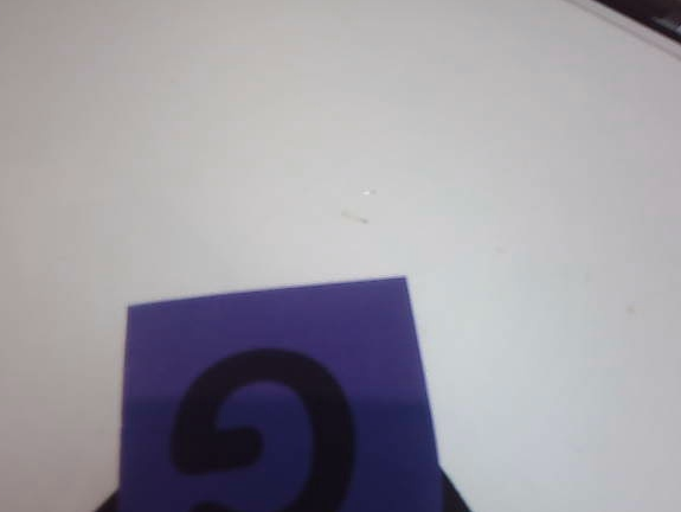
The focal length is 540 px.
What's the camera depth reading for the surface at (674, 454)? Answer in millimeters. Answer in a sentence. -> Its depth is about 205mm.
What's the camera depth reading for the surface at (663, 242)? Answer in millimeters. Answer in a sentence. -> Its depth is about 264mm.
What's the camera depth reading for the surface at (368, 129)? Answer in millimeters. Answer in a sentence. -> Its depth is about 297mm.
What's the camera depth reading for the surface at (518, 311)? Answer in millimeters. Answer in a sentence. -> Its depth is about 237mm.
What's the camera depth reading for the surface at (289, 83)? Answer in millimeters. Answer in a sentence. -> Its depth is about 315mm.
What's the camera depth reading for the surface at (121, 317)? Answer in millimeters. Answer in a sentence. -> Its depth is about 224mm.
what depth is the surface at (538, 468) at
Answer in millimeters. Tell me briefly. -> Roughly 199mm from the viewpoint.
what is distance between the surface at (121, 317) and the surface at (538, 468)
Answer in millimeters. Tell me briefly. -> Close to 174mm.
